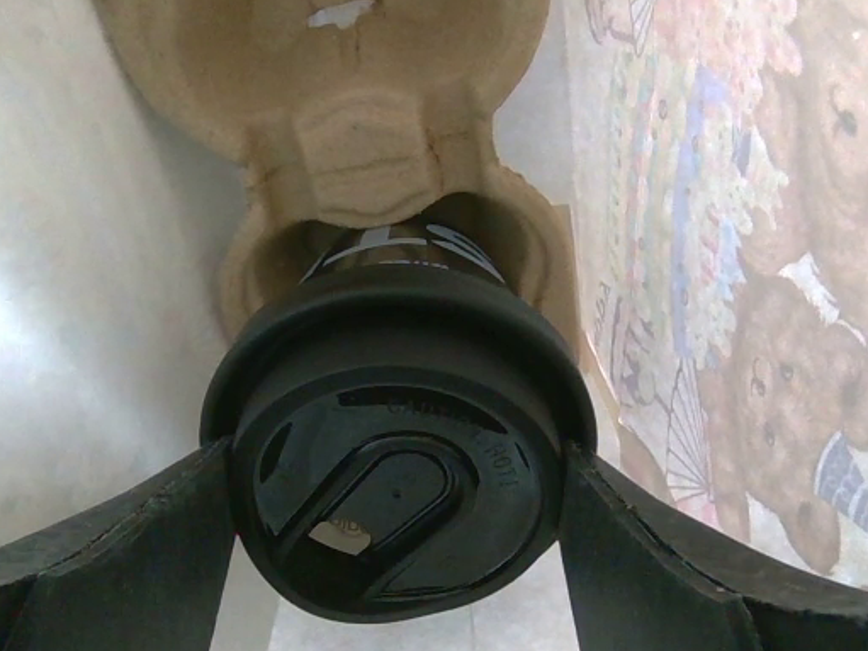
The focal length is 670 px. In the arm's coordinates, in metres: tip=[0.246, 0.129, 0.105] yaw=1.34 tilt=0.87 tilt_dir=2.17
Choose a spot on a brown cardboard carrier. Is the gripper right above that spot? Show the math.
Brown cardboard carrier: at (359, 124)
Spot straight below the gripper: (395, 458)
Error right in the picture ~ 0.024 m (as if seen from straight overhead; perspective puts the point's pixel left of the landing spot)
Error up in the picture ~ 0.074 m
Picture right, in the arm's axes = (cos(yaw), sin(yaw)) = (cos(1.34), sin(1.34)) = (0.229, 0.973)
Picture up, in the arm's axes = (-sin(yaw), cos(yaw)) = (-0.973, 0.229)
Move = error right * picture right + error up * picture up = 0.024 * (0.229, 0.973) + 0.074 * (-0.973, 0.229) = (-0.067, 0.040) m
Target = tip + move = (0.246, 0.129) + (-0.067, 0.040) = (0.179, 0.169) m
Distance to move = sqrt((-0.067)**2 + 0.040**2) = 0.078 m
Lined up (within 0.02 m)? 0.078 >= 0.02, so no
